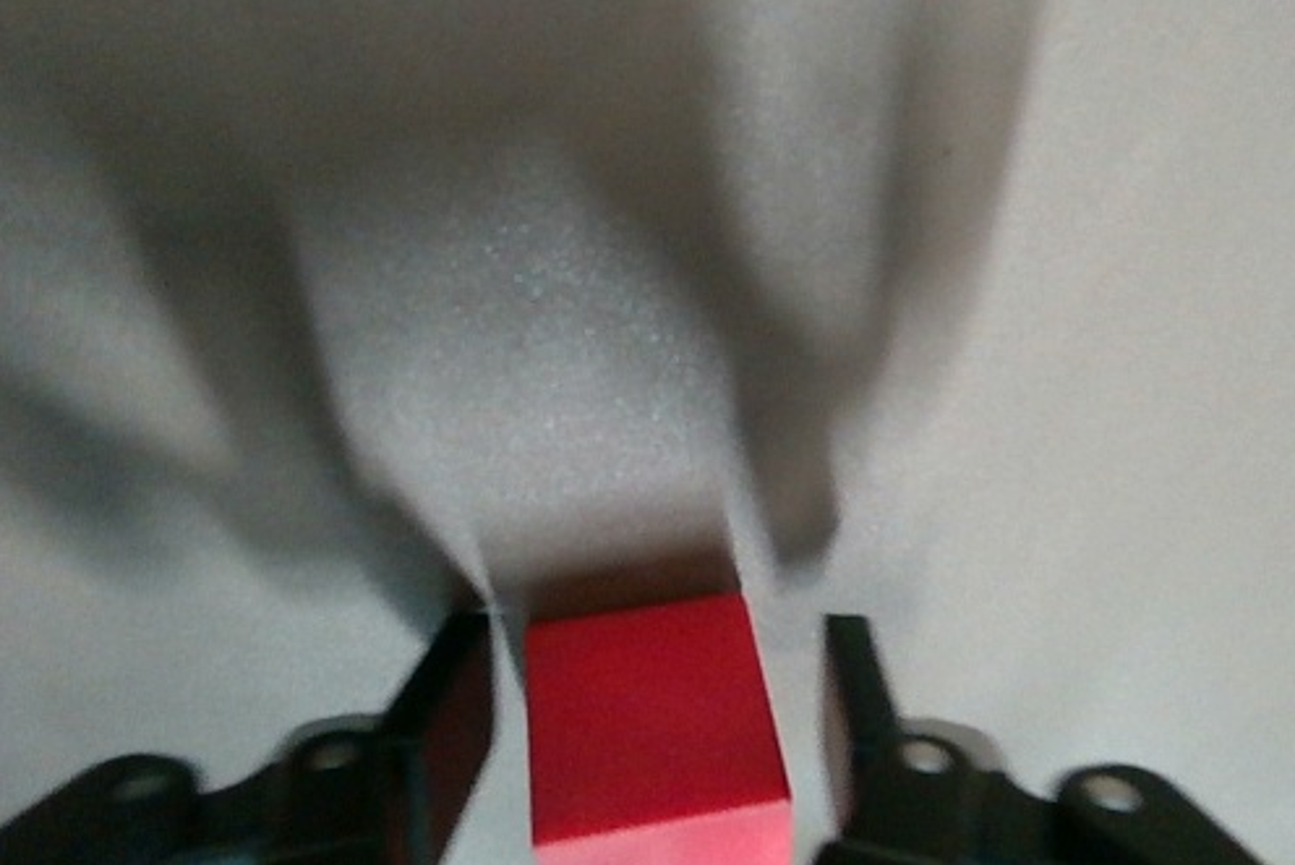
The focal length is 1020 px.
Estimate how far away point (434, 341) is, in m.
0.118
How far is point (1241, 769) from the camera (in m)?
0.242
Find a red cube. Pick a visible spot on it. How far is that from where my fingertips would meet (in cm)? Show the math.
Where the fingertips would meet: at (654, 707), depth ~ 16.4 cm
Red cube: at (661, 798), depth ~ 12.7 cm
Ahead = object depth - fingertip depth = 12.7 - 16.4 = -3.7 cm
Right of the fingertips ~ 0.3 cm
Down from the fingertips ~ -0.2 cm
Total distance = sqrt(ahead**2 + right**2 + down**2) = sqrt((-3.7)**2 + 0.3**2 + (-0.2)**2) = 3.7 cm
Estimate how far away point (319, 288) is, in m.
0.110
